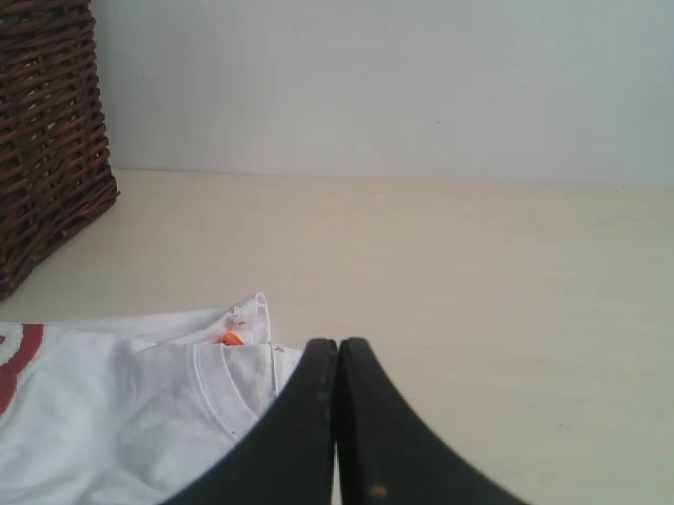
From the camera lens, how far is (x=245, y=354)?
38.4 centimetres

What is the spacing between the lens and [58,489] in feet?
0.95

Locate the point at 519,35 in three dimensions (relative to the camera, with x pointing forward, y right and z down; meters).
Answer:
(0.579, 0.204, -0.219)

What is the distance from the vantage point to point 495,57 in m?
0.59

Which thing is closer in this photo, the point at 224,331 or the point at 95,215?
the point at 224,331

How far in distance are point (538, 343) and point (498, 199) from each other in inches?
10.38

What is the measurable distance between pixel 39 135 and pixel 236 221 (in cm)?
20.5

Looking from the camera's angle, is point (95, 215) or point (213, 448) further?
point (95, 215)

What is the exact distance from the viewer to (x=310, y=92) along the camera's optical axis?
0.63 m

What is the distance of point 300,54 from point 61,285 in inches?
13.96

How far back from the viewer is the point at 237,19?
1.934 ft

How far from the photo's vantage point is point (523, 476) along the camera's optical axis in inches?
12.26

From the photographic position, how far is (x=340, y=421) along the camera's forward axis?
100mm

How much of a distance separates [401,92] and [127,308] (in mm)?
390

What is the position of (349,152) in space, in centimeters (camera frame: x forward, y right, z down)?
(66.8, 1.8, -10.4)

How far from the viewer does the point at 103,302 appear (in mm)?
450

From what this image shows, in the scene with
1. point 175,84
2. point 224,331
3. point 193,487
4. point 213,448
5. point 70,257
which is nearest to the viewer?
point 193,487
